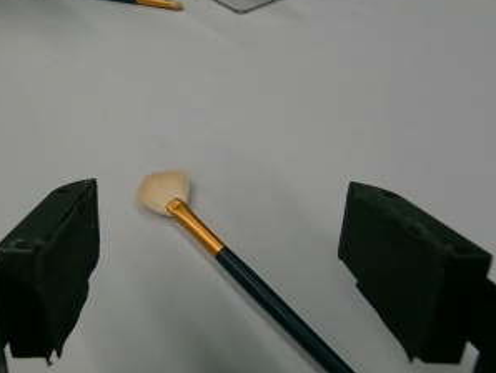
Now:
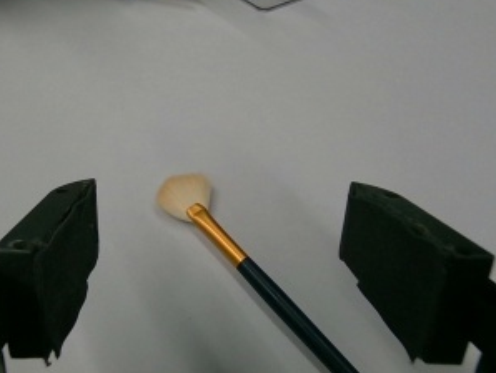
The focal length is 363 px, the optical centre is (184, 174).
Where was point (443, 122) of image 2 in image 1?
[415, 112]
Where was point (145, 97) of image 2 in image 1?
[126, 100]
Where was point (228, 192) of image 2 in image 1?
[208, 186]
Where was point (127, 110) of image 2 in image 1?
[109, 113]
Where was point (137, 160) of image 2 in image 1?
[119, 160]
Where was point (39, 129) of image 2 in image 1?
[22, 134]
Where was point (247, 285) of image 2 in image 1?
[226, 274]
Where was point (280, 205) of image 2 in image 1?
[258, 197]
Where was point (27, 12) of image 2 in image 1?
[11, 23]
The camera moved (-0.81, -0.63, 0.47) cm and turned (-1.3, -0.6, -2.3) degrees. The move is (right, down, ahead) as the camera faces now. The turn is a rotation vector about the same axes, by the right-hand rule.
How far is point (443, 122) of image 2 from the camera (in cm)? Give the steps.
In image 1: (415, 112)
Lens distortion: small
With the camera's turn undone = (415, 112) rotated by (1.3, 0.6, 2.3) degrees = (424, 113)
Disparity in x = 424 − 443 = -19 px
Pixels from centre = 424 − 184 = 240 px
Depth = (focal length × move right − pixels from centre × move ahead) ÷ disparity = (363 × (-0.81) − 240 × 0.47) ÷ (-19) = (-294.03 − 112.8) ÷ (-19) = -406.83 ÷ (-19) = 21.4 cm
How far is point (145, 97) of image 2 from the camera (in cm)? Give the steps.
In image 1: (126, 100)
Lens distortion: small
With the camera's turn undone = (126, 100) rotated by (1.3, 0.6, 2.3) degrees = (133, 89)
Disparity in x = 133 − 145 = -12 px
Pixels from centre = 133 − 184 = -51 px
Depth = (focal length × move right − pixels from centre × move ahead) ÷ disparity = (363 × (-0.81) − (-51) × 0.47) ÷ (-12) = (-294.03 − (-23.97)) ÷ (-12) = -270.06 ÷ (-12) = 22.5 cm
